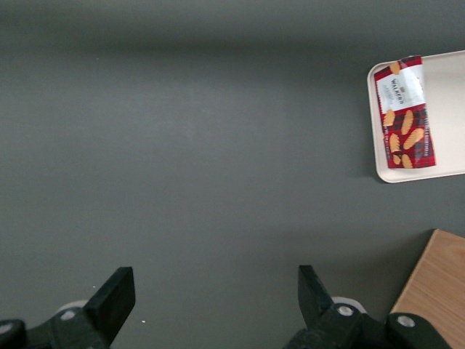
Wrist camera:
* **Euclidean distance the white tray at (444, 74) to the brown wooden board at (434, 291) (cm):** 46.2
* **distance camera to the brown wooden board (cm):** 56.9
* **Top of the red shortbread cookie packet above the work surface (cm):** 10.7
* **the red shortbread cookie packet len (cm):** 21.2
